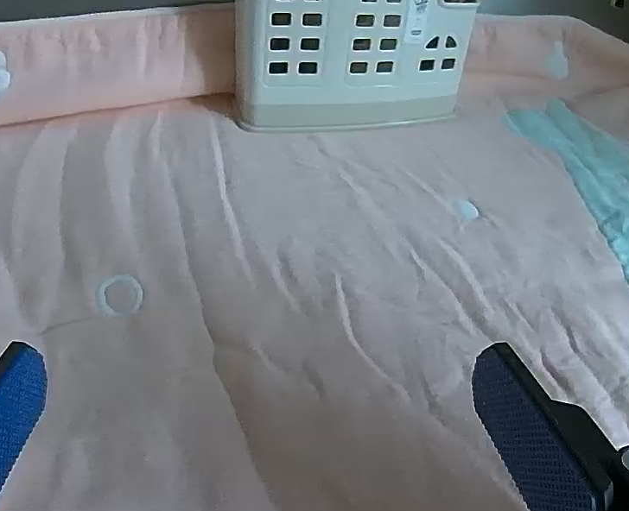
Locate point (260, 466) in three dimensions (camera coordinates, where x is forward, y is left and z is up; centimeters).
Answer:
(20.8, 2.1, -8.8)

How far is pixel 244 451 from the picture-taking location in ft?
0.698

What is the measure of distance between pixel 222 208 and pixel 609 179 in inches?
12.63

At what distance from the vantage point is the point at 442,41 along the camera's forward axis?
39.3 centimetres

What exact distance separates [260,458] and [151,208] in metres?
0.177

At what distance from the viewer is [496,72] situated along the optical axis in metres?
0.498

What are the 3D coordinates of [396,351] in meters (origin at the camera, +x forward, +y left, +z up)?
(0.260, -0.041, -0.048)

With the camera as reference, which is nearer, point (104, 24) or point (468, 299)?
point (468, 299)

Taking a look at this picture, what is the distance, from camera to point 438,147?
1.339 ft

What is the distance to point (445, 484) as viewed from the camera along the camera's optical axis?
209mm

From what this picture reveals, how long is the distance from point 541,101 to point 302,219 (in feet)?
1.084

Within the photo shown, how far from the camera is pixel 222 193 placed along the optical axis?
13.31 inches

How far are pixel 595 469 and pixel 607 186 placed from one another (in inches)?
15.28

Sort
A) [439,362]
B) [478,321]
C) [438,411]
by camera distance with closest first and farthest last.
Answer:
[438,411] → [439,362] → [478,321]

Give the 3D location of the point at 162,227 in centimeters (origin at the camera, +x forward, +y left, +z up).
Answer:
(30.9, 9.0, 1.6)

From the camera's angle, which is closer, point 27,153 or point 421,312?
point 421,312

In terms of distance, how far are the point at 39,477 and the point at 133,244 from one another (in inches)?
5.86

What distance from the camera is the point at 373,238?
321 millimetres

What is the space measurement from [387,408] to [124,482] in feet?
0.389

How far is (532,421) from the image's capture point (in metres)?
0.089

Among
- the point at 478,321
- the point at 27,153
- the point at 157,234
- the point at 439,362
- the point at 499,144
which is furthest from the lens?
the point at 499,144

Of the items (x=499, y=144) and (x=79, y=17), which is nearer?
(x=79, y=17)

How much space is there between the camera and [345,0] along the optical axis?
0.343 m
